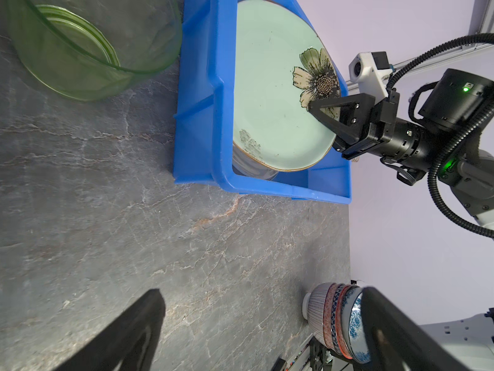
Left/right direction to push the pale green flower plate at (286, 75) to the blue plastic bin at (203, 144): left.
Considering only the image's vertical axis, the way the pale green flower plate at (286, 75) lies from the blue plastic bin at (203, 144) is up.
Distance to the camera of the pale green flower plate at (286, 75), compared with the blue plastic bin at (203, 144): farther.
